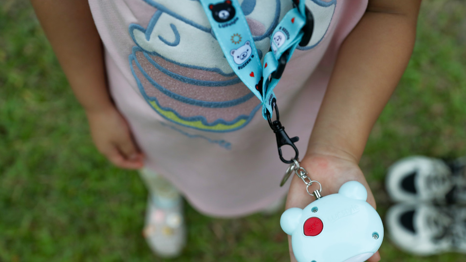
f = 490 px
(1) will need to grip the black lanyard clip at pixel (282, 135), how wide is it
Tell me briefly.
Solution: 16 millimeters
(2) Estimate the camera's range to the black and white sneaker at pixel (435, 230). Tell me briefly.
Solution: Approximately 662 millimeters.
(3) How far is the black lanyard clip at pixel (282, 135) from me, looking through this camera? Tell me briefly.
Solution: Maybe 337 millimeters.
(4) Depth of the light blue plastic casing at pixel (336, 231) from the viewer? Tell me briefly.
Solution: 353 millimeters from the camera.
